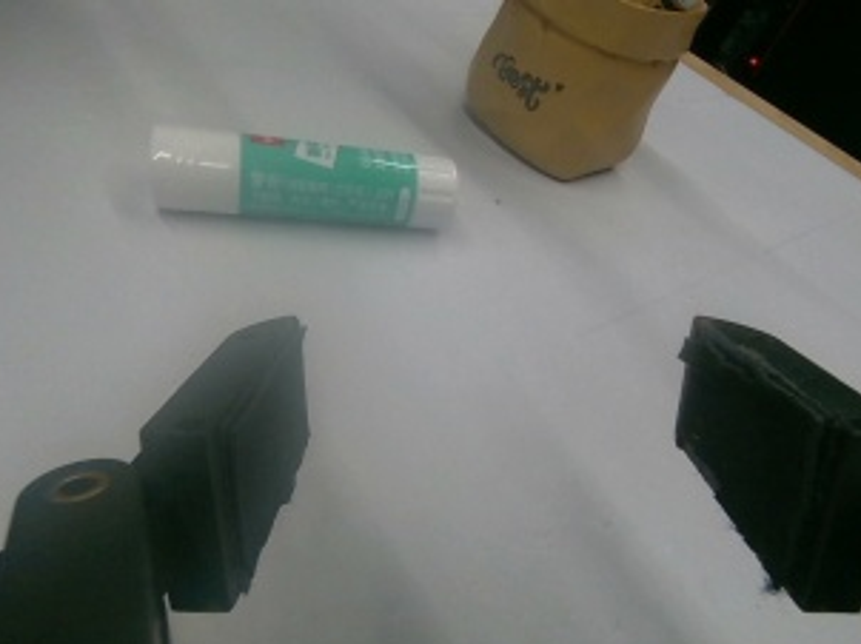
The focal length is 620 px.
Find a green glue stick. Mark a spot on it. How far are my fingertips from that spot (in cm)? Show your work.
Where the fingertips would meet: at (492, 389), depth ≈ 11.2 cm
Green glue stick: at (260, 178), depth ≈ 19.0 cm
Forward = object depth − fingertip depth = 19.0 − 11.2 = 7.8 cm
Right of the fingertips ≈ -6.5 cm
Down from the fingertips ≈ -5.9 cm
Straight-line distance = √(forward² + right² + down²) = √(7.8² + (-6.5)² + (-5.9)²) = 11.7 cm
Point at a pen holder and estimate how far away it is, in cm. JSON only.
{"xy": [571, 64], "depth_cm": 24.3}
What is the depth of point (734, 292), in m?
0.253
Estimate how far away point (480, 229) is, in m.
0.236
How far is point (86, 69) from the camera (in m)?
0.241
